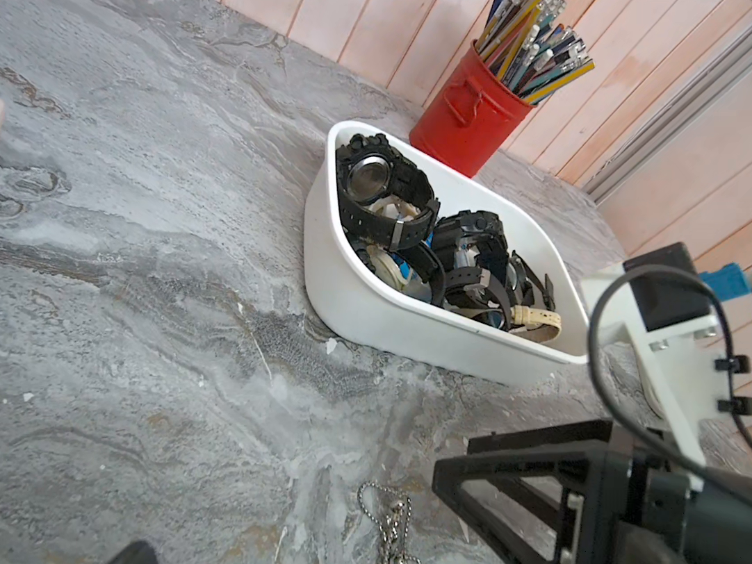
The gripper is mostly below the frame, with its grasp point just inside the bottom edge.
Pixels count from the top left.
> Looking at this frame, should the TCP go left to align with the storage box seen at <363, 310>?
yes
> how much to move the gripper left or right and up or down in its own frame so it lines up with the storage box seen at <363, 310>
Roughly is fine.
The alignment correction needed for the storage box seen at <363, 310> in the end effector's frame is 2 cm left and 5 cm down.
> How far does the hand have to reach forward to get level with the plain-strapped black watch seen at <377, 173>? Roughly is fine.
The gripper's remaining advance to be level with the plain-strapped black watch seen at <377, 173> is 27 cm.
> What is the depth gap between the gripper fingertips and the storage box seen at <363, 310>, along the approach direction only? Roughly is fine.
Counting only the direction the gripper points, the storage box seen at <363, 310> is ahead of the jaw tips by 18 cm.
